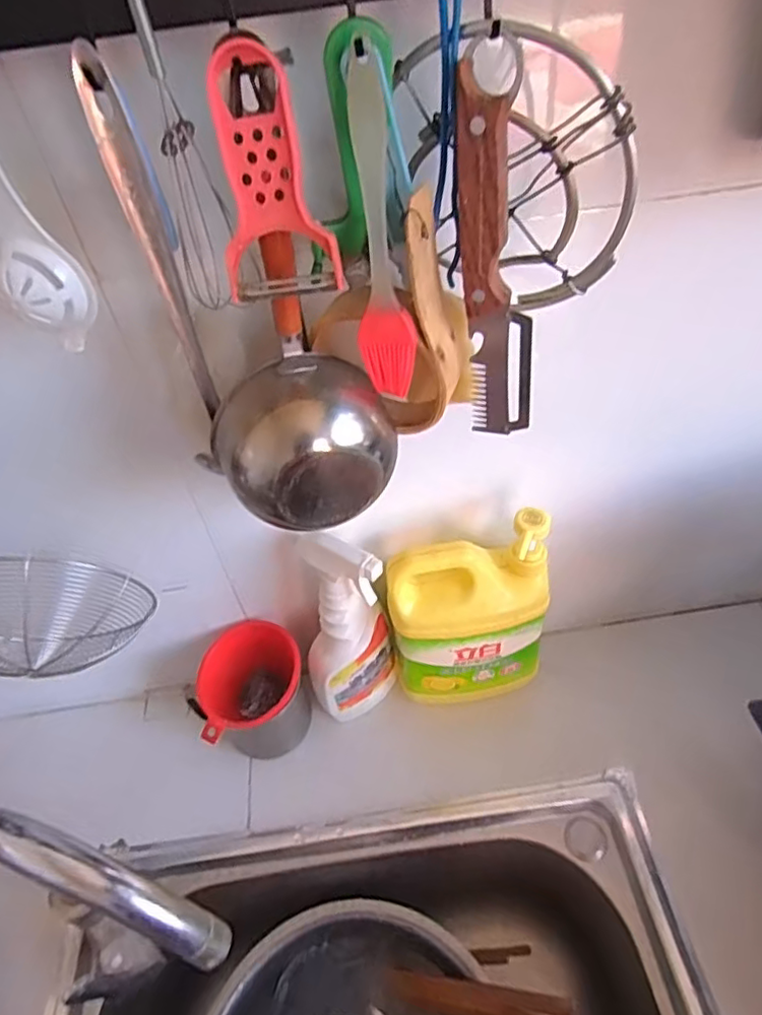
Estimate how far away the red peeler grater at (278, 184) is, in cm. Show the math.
Edges: (213, 51), (241, 300)
Real span across the view ~ 11.1 cm
Apparent span = sqrt((241 - 213)**2 + (300 - 51)**2) = 251 px
Focal length ~ 610 px
Distance = focal length * real span / apparent span = 610 * 11.1 / 251 = 27.0 cm
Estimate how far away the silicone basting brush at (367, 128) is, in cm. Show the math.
Edges: (372, 50), (388, 399)
Real span across the view ~ 17.2 cm
Apparent span = sqrt((388 - 372)**2 + (399 - 50)**2) = 349 px
Distance = focal length * real span / apparent span = 610 * 17.2 / 349 = 30.1 cm
